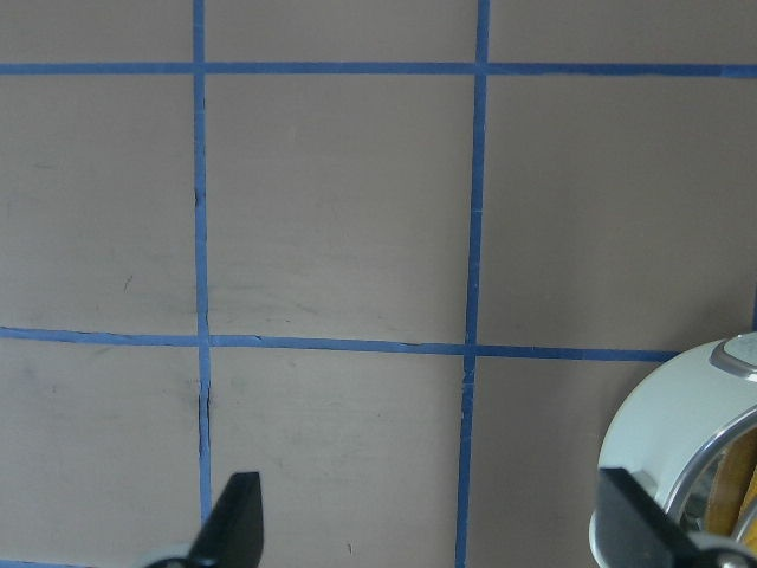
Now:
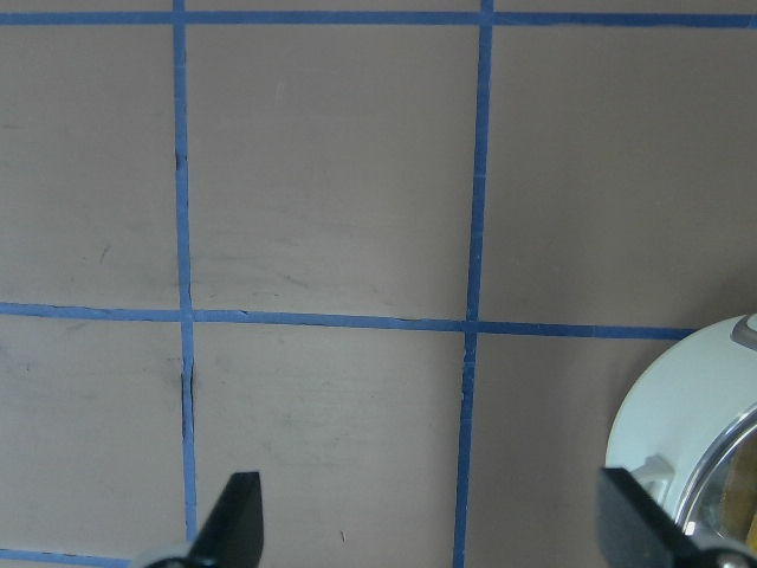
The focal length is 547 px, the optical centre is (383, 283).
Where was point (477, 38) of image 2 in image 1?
[473, 86]
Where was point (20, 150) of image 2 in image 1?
[51, 188]
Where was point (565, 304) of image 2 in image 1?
[558, 329]
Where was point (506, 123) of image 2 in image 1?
[501, 163]
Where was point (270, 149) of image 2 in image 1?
[282, 187]
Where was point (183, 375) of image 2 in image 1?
[200, 396]
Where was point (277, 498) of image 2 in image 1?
[288, 513]
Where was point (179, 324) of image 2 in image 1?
[196, 349]
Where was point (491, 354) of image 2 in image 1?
[489, 375]
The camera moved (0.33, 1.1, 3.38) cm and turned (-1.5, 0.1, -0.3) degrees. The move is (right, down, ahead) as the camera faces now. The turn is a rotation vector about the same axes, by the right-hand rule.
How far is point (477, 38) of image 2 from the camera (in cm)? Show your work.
Same point in image 1: (473, 86)
Lens distortion: small
Without the rotation = (473, 86) rotated by (1.5, -0.1, 0.3) degrees = (474, 70)
Disparity in y = 70 − 38 = 32 px
Pixels from centre = 70 − 283 = -213 px
Depth = (focal length × move down − pixels from centre × move ahead) ÷ disparity = (547 × 1.1 − (-213) × 3.38) ÷ 32 = (601.7 − (-719.94)) ÷ 32 = 1321.64 ÷ 32 = 41.3 cm
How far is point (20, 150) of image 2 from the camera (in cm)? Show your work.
Same point in image 1: (51, 188)
Lens distortion: small
Without the rotation = (51, 188) rotated by (1.5, -0.1, 0.3) degrees = (49, 171)
Disparity in x = 49 − 20 = 29 px
Pixels from centre = 49 − 383 = -334 px
Depth = (focal length × move right − pixels from centre × move ahead) ÷ disparity = (547 × 0.33 − (-334) × 3.38) ÷ 29 = (180.51 − (-1128.92)) ÷ 29 = 1309.43 ÷ 29 = 45.2 cm
